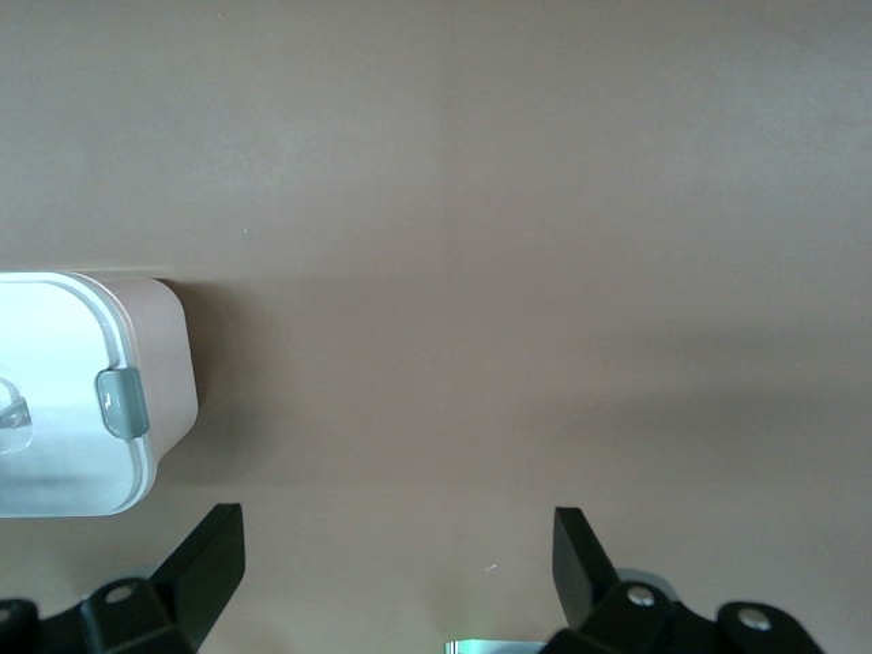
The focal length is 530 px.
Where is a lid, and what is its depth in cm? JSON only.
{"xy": [76, 457], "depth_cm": 47.7}
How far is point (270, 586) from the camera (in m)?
0.68
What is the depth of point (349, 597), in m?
0.67
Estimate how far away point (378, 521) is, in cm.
64.6
